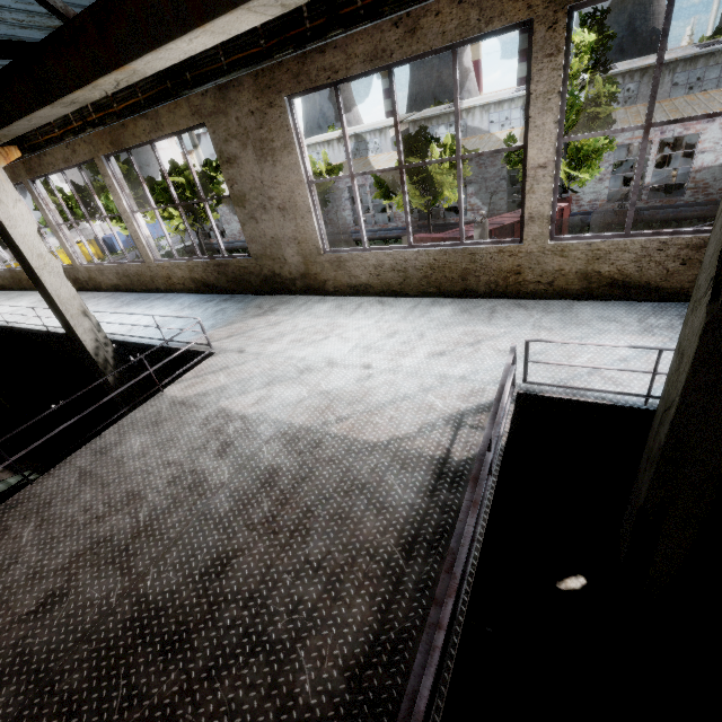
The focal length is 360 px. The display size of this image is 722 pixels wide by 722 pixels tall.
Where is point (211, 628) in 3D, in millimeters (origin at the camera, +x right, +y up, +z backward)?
(-1068, -1913, -2578)

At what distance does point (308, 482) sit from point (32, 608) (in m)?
2.41

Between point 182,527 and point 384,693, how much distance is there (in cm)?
224

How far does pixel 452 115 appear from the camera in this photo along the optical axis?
1645 inches

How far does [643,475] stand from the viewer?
3.60 metres

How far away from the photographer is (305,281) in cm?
793

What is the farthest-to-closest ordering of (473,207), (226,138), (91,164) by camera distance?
(91,164)
(473,207)
(226,138)

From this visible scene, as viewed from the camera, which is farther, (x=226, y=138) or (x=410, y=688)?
(x=226, y=138)

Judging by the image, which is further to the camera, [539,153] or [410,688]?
[539,153]

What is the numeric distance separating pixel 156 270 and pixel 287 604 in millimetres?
10151

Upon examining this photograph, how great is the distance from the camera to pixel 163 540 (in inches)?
129

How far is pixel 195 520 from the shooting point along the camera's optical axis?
3.41 metres

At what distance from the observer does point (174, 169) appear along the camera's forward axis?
28.3 m

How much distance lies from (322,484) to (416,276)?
4412mm

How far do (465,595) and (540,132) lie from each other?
5.38 m

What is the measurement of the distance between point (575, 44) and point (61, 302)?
21362 mm

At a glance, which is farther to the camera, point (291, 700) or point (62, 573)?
point (62, 573)

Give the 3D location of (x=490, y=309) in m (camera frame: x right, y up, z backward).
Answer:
(2.12, 0.84, -5.92)

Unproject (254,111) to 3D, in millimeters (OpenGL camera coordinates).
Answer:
(-1875, 4394, -6348)

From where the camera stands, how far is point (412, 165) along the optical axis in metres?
5.72

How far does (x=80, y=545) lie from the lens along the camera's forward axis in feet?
11.2

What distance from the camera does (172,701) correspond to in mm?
2264

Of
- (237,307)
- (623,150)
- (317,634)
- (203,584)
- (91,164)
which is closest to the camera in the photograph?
(317,634)
